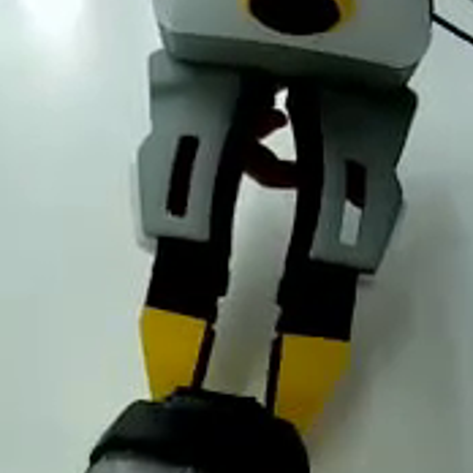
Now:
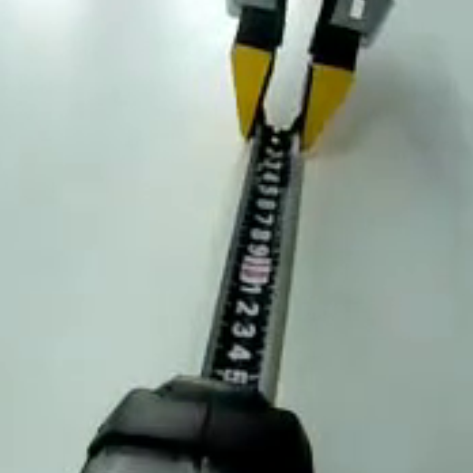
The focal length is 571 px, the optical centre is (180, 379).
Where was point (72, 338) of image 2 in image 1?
[77, 367]
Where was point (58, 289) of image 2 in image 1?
[64, 322]
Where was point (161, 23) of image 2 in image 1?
hidden
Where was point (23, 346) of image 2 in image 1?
[30, 375]
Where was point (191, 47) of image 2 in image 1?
hidden
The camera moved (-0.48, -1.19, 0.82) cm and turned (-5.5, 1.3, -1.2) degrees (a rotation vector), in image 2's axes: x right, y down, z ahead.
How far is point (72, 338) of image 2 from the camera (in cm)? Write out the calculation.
Match in image 1: (77, 367)
Lens distortion: small
Corrected for the turn = (77, 367) rotated by (5.5, -1.3, 1.2) degrees = (64, 309)
Shift in y = 309 − 338 = -29 px
Pixels from centre = 309 − 379 = -70 px
Depth = (focal length × move down − pixels from centre × move ahead) ÷ shift = (571 × (-1.19) − (-70) × 0.82) ÷ (-29) = (-679.49 − (-57.4)) ÷ (-29) = -622.09 ÷ (-29) = 21.5 cm
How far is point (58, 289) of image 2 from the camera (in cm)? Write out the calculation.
Match in image 1: (64, 322)
Lens distortion: small
Corrected for the turn = (64, 322) rotated by (5.5, -1.3, 1.2) degrees = (50, 263)
Shift in y = 263 − 289 = -26 px
Pixels from centre = 263 − 379 = -116 px
Depth = (focal length × move down − pixels from centre × move ahead) ÷ shift = (571 × (-1.19) − (-116) × 0.82) ÷ (-26) = (-679.49 − (-95.12)) ÷ (-26) = -584.37 ÷ (-26) = 22.5 cm
